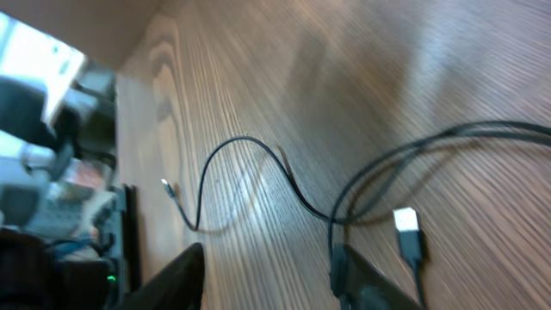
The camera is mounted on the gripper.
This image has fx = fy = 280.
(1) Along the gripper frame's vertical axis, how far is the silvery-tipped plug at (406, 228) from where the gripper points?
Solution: Move the gripper 42 millimeters down.
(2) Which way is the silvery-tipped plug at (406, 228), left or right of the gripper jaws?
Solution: Right, no doubt.
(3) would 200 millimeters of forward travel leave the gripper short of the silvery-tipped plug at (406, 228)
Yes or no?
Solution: no
